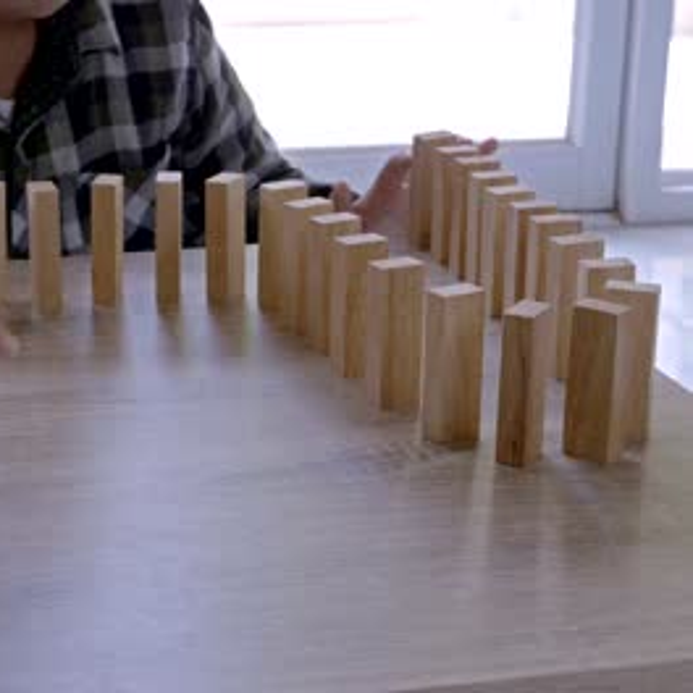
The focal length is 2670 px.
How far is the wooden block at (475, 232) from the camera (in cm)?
152.7
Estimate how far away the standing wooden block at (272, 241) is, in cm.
148.9
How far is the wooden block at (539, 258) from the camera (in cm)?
142.4
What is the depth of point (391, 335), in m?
1.32
